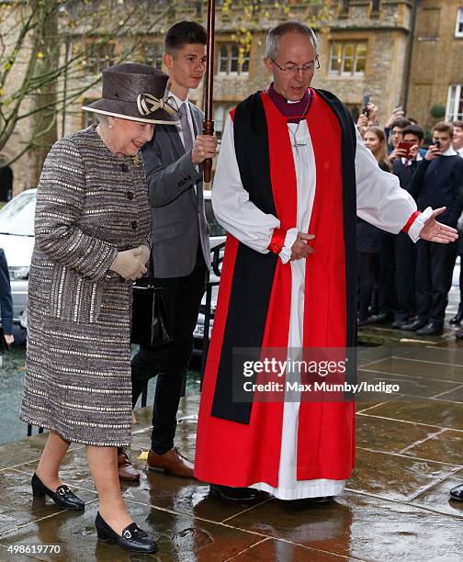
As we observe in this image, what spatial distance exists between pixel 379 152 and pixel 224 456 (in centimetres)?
614

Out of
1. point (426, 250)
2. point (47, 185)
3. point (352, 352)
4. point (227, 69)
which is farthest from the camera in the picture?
point (227, 69)

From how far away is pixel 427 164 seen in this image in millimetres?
10312

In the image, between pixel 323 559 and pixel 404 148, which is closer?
pixel 323 559

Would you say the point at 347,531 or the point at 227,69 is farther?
the point at 227,69

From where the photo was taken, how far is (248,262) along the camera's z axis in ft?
15.2

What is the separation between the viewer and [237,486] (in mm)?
4531

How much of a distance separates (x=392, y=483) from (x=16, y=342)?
20.6 feet

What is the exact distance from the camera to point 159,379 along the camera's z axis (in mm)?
5094

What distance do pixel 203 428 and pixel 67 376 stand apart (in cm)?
95

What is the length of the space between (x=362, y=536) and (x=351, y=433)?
0.60 metres

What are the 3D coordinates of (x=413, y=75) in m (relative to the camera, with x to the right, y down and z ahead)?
(8.06, -9.07, 41.44)

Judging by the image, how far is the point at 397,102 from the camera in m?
41.0

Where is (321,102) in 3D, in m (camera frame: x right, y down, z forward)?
(0.45, -0.90, 4.72)

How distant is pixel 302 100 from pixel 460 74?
38346 millimetres

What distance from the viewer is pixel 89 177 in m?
3.96

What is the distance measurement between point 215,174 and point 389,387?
329cm

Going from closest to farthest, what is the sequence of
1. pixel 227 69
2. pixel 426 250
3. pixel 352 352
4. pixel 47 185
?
1. pixel 47 185
2. pixel 352 352
3. pixel 426 250
4. pixel 227 69

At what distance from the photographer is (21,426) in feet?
23.7

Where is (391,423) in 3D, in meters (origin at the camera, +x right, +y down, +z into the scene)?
(1.06, 0.94, 6.20)

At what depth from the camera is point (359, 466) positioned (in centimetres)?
525

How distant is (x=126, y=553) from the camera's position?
3.96 metres

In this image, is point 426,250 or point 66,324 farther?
point 426,250
